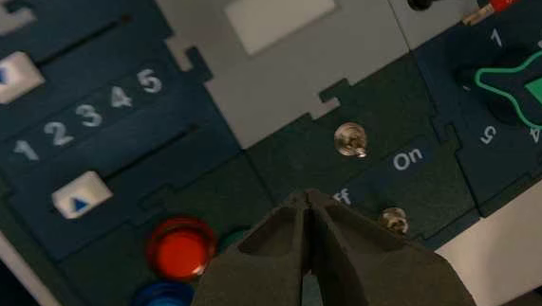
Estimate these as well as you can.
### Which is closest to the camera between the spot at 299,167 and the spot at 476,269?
The spot at 299,167.

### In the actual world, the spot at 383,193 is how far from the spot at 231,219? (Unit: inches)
~3.3 in.

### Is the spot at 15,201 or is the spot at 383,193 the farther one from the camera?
The spot at 383,193.

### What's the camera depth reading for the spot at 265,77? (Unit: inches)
~7.9 in.

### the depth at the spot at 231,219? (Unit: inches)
~8.3 in.

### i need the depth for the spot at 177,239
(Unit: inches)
~7.8 in.

